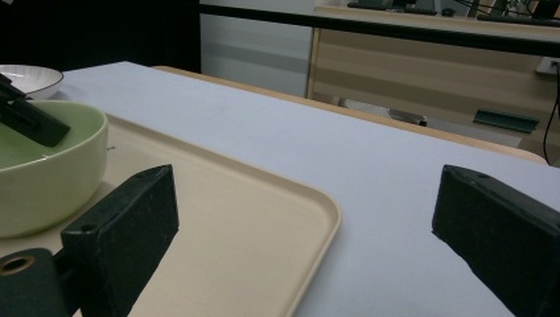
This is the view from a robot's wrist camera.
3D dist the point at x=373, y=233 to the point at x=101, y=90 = 18.6 inches.
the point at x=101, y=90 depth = 18.5 inches.
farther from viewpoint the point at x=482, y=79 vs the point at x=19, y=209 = The point at x=482, y=79.
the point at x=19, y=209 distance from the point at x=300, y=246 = 6.9 inches.
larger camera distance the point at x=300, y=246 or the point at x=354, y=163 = The point at x=354, y=163.
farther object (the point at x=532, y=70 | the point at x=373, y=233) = The point at x=532, y=70.
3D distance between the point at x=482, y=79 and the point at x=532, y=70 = 5.8 inches.
